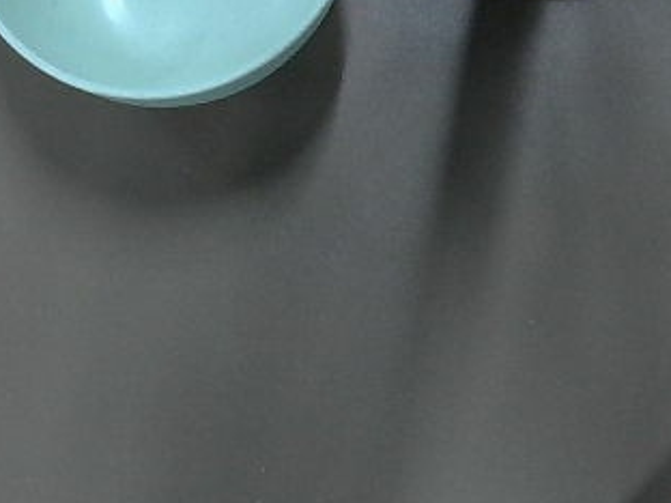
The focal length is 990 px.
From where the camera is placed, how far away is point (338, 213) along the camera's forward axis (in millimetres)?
367

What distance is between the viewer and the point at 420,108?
0.371 metres

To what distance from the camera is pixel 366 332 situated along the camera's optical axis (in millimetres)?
359

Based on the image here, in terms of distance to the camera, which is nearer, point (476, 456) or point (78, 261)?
point (476, 456)

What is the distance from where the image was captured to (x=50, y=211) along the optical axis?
0.376 meters

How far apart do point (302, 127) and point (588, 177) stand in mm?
106

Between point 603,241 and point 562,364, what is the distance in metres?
0.046

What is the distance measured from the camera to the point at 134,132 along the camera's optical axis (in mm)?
378

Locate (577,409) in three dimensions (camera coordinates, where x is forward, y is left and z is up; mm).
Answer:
(349, -85, -56)

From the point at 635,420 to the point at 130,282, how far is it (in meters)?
0.189

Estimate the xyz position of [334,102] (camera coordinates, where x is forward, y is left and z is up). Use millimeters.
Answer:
(374, 0, 55)

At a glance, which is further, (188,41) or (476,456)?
(188,41)

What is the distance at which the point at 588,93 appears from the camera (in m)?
0.367

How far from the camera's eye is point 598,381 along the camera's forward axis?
0.350m

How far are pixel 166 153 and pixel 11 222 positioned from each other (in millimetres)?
64

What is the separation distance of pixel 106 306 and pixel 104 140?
2.49 inches

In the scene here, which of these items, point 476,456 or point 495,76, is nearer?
point 476,456

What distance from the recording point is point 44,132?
38.1cm

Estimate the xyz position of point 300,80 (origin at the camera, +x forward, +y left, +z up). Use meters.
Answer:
(0.377, 0.013, 0.064)

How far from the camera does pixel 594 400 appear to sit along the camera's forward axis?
349 mm

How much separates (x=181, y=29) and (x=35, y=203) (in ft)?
0.280
